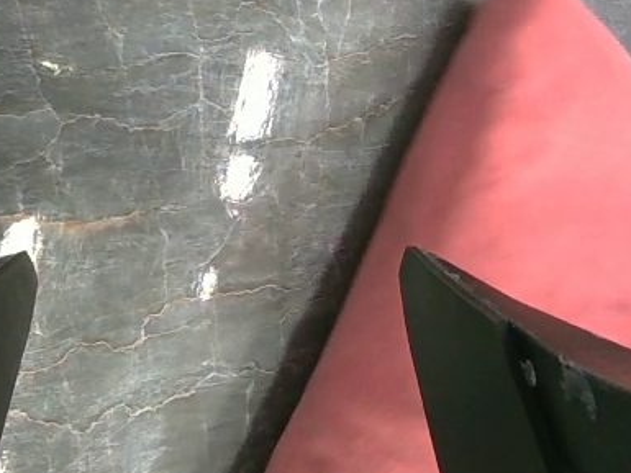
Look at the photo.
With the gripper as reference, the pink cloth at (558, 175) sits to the right.
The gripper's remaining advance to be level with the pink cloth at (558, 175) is 0.052 m.
